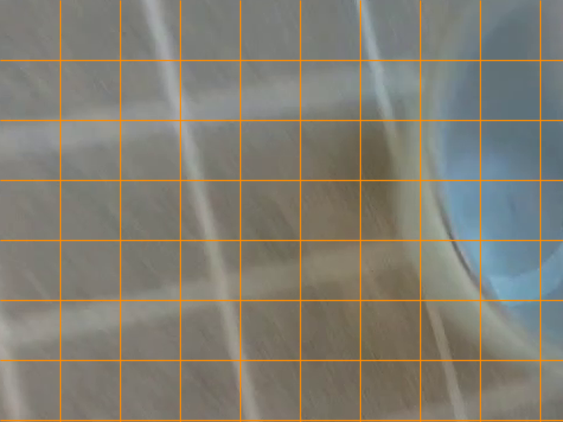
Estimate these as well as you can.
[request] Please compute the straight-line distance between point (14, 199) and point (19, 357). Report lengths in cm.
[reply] 3.4 cm
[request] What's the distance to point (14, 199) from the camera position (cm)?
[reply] 25.0 cm
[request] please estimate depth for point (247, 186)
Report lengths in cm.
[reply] 25.6 cm
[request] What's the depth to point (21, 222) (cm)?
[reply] 24.9 cm
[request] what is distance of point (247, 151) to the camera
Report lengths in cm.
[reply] 25.7 cm
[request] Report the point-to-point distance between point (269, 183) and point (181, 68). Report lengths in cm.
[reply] 3.3 cm
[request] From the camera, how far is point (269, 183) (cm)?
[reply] 25.6 cm
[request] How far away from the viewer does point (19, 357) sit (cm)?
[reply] 24.6 cm
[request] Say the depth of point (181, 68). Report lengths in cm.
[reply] 25.7 cm
